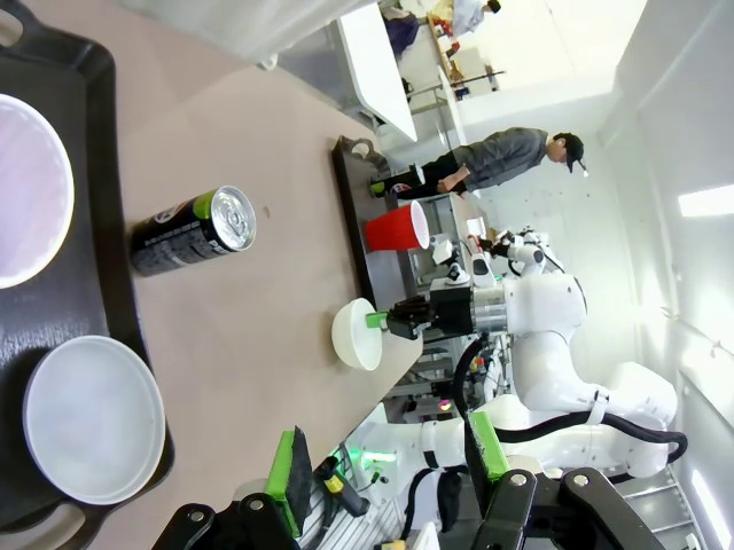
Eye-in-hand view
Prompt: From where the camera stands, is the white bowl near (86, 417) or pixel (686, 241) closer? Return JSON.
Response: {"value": "white bowl near (86, 417)"}

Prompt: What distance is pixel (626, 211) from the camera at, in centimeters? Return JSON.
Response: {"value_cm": 358.6}

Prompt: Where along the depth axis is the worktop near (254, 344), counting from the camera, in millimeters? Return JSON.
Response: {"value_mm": 469}

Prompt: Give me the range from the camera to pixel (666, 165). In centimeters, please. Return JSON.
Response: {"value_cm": 272.2}

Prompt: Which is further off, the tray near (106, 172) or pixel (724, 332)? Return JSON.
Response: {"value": "pixel (724, 332)"}

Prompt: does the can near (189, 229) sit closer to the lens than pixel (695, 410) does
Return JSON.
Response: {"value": true}

